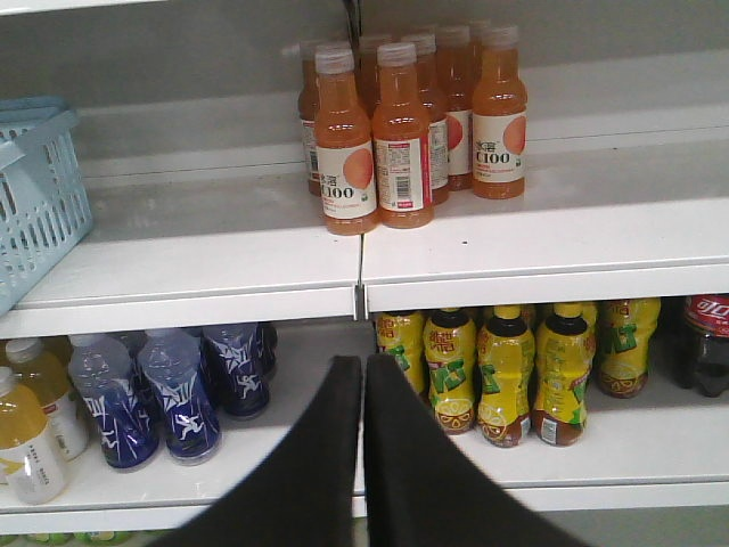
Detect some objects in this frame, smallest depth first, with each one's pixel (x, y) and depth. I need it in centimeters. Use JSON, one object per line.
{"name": "orange juice bottle", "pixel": [342, 129], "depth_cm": 59.8}
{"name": "orange juice bottle", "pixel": [401, 122], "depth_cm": 59.8}
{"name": "light blue plastic basket", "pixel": [44, 211], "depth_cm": 61.7}
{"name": "orange juice bottle", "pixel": [368, 81], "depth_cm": 62.1}
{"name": "orange juice bottle", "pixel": [432, 97], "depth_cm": 63.3}
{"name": "orange juice bottle", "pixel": [500, 97], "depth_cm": 65.3}
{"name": "yellow bottle", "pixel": [565, 353], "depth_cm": 65.7}
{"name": "yellow bottle", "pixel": [506, 349], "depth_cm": 66.6}
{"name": "orange juice bottle", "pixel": [453, 55], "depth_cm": 67.1}
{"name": "orange juice bottle", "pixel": [476, 26], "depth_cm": 67.9}
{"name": "yellow bottle", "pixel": [449, 333], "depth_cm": 69.2}
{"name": "yellow bottle", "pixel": [32, 463], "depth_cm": 69.3}
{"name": "dark blue bottle", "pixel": [170, 359], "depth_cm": 69.5}
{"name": "yellow bottle", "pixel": [35, 368], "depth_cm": 71.0}
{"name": "orange juice bottle", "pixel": [308, 101], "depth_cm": 71.6}
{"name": "yellow bottle", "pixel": [628, 325], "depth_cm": 72.9}
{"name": "dark cola bottle", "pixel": [703, 364], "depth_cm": 75.7}
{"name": "dark blue bottle", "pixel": [245, 393], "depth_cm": 80.9}

